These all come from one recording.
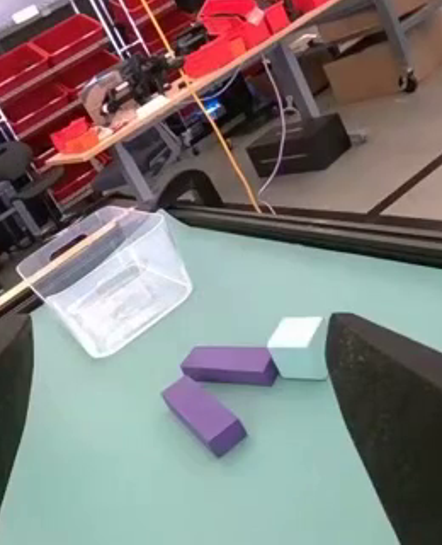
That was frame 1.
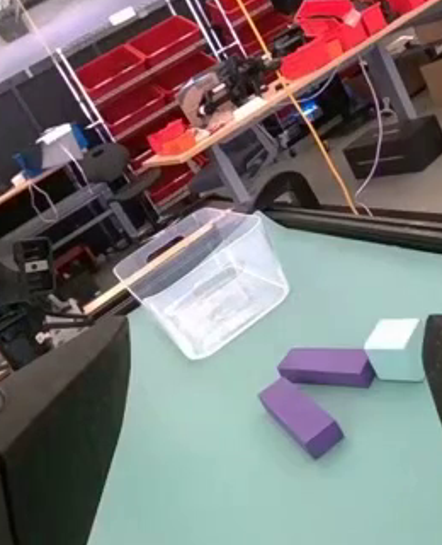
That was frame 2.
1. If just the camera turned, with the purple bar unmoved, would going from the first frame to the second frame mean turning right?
no
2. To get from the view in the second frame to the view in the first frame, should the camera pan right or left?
right
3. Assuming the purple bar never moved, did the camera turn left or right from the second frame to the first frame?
right
